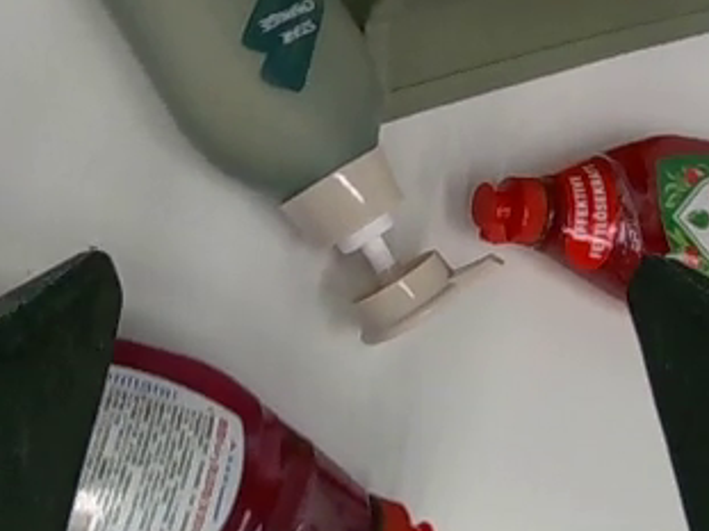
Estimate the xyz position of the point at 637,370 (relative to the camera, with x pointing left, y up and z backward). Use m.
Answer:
(-0.137, -0.050, -0.431)

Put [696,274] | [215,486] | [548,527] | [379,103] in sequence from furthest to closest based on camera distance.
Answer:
[548,527], [379,103], [215,486], [696,274]

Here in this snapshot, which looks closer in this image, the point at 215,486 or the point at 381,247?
the point at 215,486

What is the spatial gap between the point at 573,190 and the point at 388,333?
109 millimetres

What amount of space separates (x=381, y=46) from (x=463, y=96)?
0.168 ft

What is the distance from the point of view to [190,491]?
11.93 inches

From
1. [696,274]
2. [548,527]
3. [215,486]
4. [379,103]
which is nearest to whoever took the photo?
[696,274]

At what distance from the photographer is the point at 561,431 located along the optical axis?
410 mm

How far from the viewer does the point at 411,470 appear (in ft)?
1.252

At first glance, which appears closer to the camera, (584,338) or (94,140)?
(94,140)

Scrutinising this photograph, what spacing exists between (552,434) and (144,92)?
234mm

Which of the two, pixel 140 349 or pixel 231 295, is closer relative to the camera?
pixel 140 349

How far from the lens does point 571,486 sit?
16.05 inches

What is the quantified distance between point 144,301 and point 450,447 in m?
0.143

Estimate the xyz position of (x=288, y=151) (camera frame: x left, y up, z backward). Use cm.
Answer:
(2.4, 4.2, -32.5)

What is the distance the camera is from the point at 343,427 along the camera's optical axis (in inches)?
14.71

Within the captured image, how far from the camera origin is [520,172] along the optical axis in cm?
42.5

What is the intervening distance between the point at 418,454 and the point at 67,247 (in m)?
0.166

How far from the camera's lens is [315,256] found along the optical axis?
38.0 cm

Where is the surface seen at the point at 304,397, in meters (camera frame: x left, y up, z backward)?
(0.020, -0.053, -0.370)

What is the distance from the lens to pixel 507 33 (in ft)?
1.377

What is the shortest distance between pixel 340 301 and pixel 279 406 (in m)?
0.050

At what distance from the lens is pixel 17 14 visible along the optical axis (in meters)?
0.350
